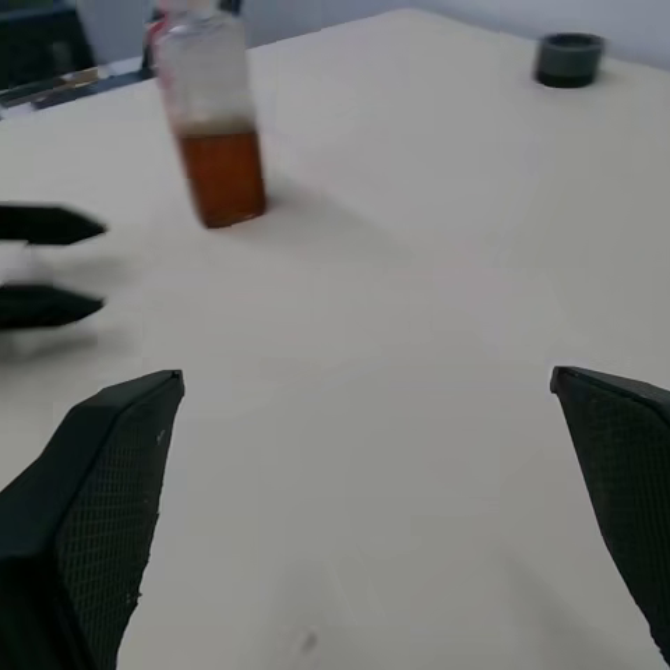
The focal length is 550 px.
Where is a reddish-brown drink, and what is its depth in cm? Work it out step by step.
Location: (222, 177)
Endpoints: (217, 134), (231, 225)
Size in pixels = √((231 - 217)² + (225 - 134)²) = 92 px
Real size ≈ 6.8 cm
Depth = focal length · real size / size in pixels = 550 · 6.8 / 92 = 40.7 cm
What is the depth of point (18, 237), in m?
0.36
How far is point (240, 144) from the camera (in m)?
0.39
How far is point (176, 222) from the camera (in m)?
0.43
